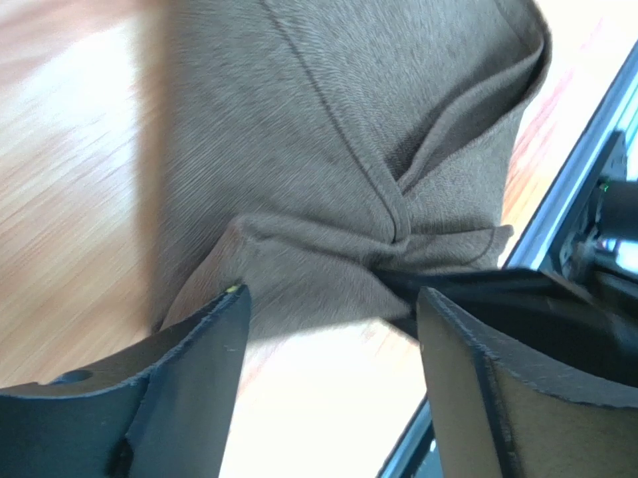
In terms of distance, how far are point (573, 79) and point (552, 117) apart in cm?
5.3

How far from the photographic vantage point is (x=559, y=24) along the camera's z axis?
338mm

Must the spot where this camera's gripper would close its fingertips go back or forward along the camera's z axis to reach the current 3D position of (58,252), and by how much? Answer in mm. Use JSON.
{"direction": "back", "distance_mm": 18}

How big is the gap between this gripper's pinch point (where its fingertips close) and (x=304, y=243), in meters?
0.044

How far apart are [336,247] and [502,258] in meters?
0.192

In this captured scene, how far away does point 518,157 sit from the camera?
1.057 feet

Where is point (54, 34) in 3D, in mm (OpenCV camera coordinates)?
(-73, -57, 122)

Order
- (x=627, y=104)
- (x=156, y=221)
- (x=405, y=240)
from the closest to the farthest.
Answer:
(x=156, y=221) → (x=405, y=240) → (x=627, y=104)

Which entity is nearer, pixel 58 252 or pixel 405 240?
pixel 58 252

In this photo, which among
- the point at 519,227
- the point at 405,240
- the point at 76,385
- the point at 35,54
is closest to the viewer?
the point at 76,385

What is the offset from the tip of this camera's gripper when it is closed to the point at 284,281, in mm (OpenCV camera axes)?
(-19, -3, 32)

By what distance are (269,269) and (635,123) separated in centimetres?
55.4

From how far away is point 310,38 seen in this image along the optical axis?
180 millimetres

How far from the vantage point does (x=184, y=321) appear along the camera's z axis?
10.9 cm

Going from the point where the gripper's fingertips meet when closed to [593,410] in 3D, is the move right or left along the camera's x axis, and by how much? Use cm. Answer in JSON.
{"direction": "right", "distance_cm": 2.7}

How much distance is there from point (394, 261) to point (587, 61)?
32.1 centimetres

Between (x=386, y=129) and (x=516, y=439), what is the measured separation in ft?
0.575

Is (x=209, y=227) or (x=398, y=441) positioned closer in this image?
(x=209, y=227)

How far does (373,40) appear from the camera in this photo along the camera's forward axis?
0.205 m

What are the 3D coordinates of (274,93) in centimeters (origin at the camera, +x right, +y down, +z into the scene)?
(-1.7, -5.8, 17.3)

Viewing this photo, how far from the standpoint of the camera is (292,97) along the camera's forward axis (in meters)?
0.179

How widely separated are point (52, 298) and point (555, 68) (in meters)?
0.381

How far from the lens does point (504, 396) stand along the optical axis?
73mm

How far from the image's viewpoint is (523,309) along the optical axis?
0.150 metres

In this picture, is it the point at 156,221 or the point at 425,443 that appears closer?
the point at 156,221

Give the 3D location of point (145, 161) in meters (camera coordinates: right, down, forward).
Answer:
(-0.057, -0.025, 0.144)

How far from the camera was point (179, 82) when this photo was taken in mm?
147
